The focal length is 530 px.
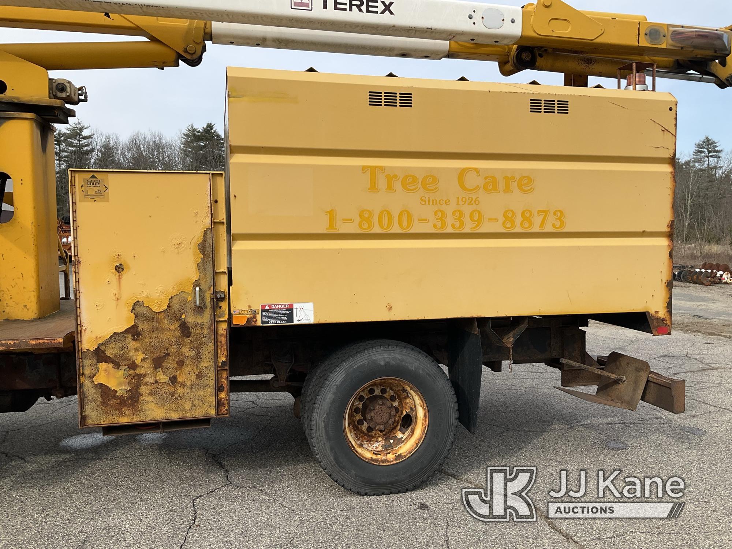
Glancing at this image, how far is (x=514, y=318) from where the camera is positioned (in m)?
4.12

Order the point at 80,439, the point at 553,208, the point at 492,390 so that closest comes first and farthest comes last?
the point at 553,208 < the point at 80,439 < the point at 492,390

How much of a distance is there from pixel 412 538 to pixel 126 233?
2.55 m

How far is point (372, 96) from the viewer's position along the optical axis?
350 cm

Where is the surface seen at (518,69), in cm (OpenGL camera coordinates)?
(128, 173, -444)

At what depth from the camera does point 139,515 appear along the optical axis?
3389 mm

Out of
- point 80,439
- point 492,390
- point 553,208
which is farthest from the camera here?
point 492,390

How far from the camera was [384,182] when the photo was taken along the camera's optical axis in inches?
140

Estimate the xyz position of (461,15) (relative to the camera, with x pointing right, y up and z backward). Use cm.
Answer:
(67, 182, -371)

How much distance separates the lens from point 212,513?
3.42 meters

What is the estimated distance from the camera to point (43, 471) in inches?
159

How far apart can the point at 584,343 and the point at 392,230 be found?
2205mm

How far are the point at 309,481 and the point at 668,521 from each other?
7.87 ft

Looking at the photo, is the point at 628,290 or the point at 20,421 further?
the point at 20,421

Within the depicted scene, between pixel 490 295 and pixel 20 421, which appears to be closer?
pixel 490 295

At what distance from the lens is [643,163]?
3922 mm

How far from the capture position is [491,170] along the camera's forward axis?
369 centimetres

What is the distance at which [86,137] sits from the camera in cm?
3791

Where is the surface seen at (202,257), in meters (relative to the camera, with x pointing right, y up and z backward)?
(-1.04, 0.11, -3.36)

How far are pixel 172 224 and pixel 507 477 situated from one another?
302cm

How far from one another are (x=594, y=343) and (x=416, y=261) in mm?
6689

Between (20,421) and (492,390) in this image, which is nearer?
(20,421)

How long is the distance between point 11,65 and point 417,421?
387 centimetres
